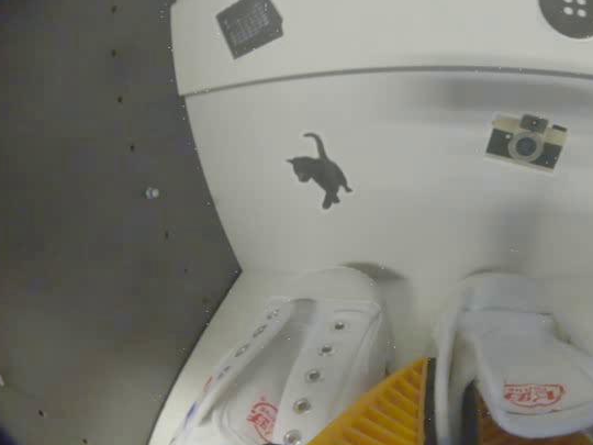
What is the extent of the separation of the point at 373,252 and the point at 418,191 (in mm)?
62

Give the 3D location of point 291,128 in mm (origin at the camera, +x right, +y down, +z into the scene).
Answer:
(-6, -62, 203)

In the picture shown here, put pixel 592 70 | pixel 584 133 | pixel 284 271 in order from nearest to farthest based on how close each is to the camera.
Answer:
pixel 592 70 → pixel 584 133 → pixel 284 271

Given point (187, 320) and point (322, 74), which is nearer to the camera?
point (322, 74)

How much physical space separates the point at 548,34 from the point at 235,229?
0.816ft

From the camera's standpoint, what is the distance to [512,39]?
5.01 inches

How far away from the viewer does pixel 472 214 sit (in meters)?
0.195

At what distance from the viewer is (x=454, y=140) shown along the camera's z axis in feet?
0.565

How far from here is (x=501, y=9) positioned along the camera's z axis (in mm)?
120

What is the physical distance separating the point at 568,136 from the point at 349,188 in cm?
13.4

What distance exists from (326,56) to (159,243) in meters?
0.154

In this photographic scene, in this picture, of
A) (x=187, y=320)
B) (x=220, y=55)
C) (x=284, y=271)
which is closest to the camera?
(x=220, y=55)

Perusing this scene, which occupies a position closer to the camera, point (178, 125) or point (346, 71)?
point (346, 71)

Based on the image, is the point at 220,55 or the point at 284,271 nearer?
the point at 220,55

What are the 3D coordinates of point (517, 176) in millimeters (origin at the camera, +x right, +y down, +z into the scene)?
(122, -31, 169)

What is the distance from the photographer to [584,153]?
0.144 meters

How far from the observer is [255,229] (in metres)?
0.262

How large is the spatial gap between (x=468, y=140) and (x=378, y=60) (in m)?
0.070

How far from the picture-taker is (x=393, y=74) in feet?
0.535

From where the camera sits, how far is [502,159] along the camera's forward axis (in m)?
0.167

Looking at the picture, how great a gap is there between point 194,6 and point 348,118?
0.137m

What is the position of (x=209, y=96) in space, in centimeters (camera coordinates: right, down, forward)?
(-6.3, -8.8, 20.9)

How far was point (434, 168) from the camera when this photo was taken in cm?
18.6
